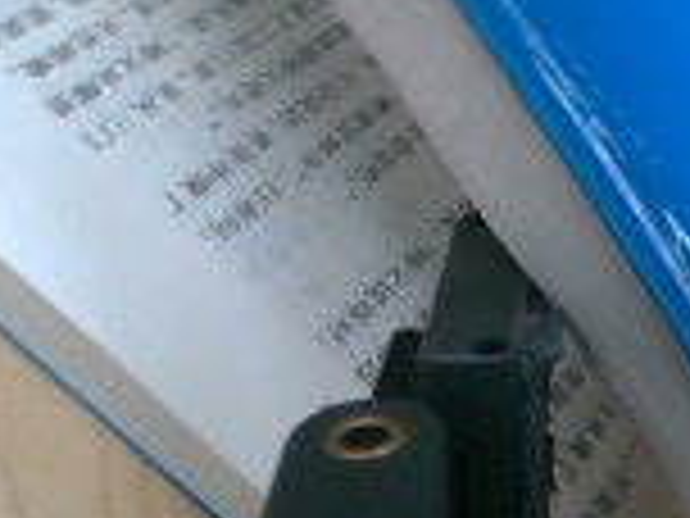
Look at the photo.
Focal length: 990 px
Estimate depth: the surface at <397, 188>. Report lengths in m. The camera is 0.151 m from the surface at <397, 188>.
I'm checking: the surface at <61, 270> further than 0.061 m from the camera? yep
From where this photo was taken, how far away is the surface at <206, 283>? Report lengths in m. It's about 0.142 m away.
